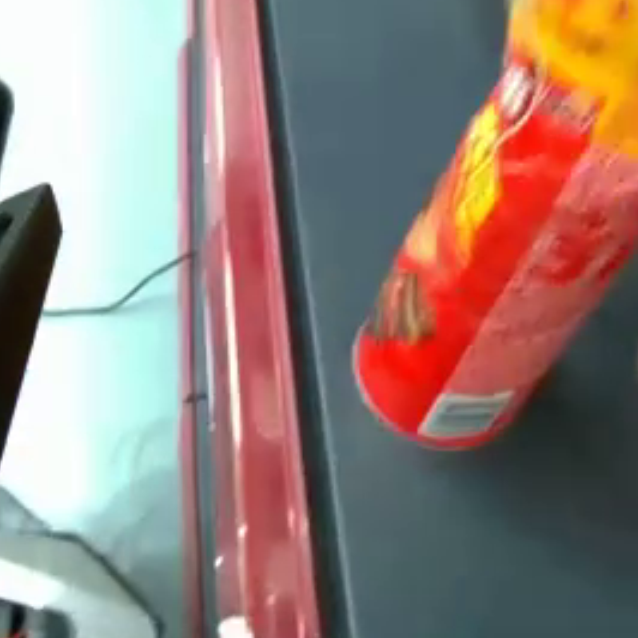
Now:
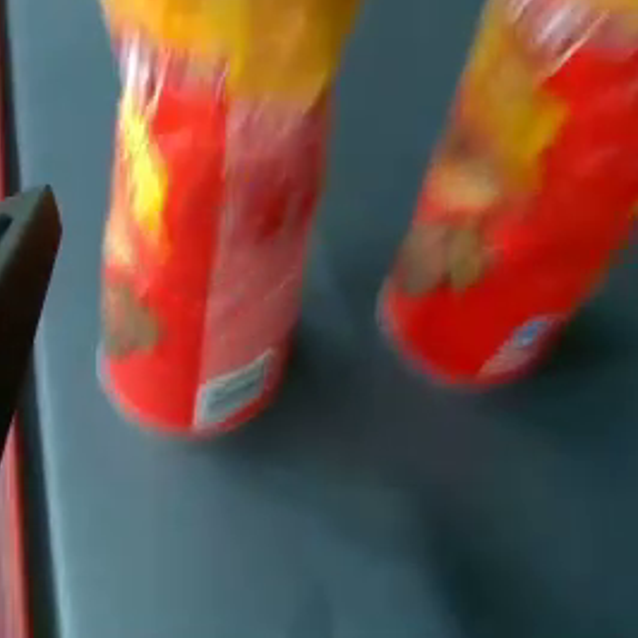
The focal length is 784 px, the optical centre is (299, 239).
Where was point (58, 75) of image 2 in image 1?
[317, 97]
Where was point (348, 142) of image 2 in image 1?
hidden
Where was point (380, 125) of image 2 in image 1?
hidden
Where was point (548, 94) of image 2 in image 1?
out of view
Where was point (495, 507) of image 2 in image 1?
out of view
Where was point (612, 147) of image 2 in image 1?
out of view
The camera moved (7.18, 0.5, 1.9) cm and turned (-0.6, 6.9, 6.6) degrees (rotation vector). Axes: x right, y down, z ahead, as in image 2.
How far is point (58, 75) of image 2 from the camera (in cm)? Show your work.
In image 1: (317, 97)
Lens distortion: small
Without the rotation = (317, 97) rotated by (0.6, -6.9, -6.6) degrees = (205, 92)
Shift in x = 205 − 58 = 147 px
Pixels from centre = 205 − 299 = -94 px
Depth = (focal length × move right − pixels from centre × move ahead) ÷ shift = (784 × 7.18 − (-94) × 1.9) ÷ 147 = (5629.12 − (-178.6)) ÷ 147 = 5807.72 ÷ 147 = 39.5 cm
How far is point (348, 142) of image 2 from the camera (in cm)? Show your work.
In image 1: hidden, so can't triangulate
Depth by eye ≈ 38.7 cm
